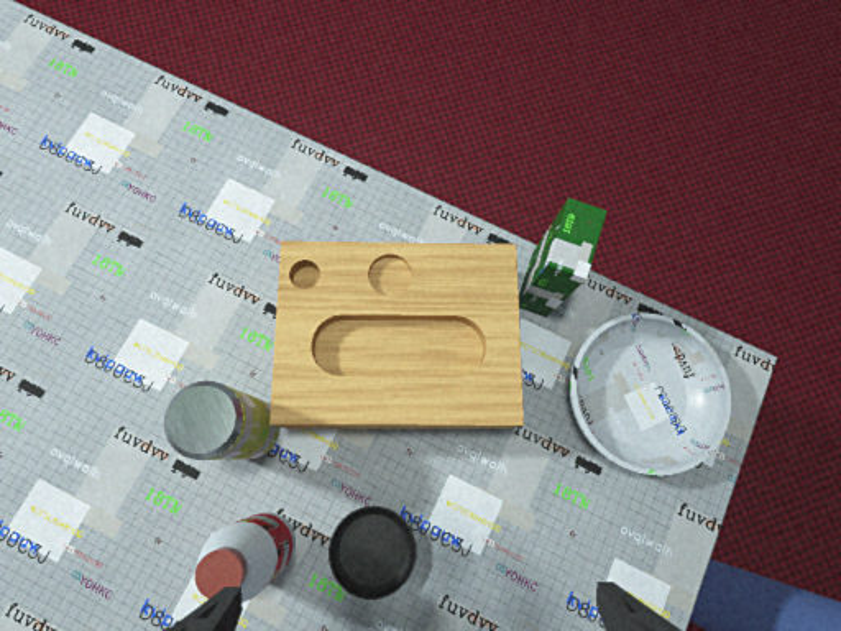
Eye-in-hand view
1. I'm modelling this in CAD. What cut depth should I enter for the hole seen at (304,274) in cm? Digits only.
1.9
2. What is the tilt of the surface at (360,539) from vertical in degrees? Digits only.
90
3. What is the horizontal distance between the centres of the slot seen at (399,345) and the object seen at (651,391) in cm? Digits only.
22.3
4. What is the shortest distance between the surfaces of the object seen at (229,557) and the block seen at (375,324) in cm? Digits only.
7.2
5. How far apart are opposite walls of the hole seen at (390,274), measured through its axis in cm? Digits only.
3.7
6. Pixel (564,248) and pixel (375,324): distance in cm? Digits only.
16.9
